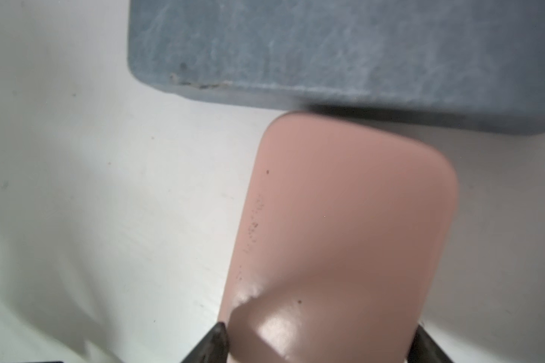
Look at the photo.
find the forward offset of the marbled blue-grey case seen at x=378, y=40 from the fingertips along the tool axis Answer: Roughly 0.8 in.
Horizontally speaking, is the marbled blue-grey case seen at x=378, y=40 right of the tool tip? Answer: Yes.
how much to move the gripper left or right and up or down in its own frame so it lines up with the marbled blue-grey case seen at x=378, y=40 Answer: Right: 0.7 in; up: 3.6 in.
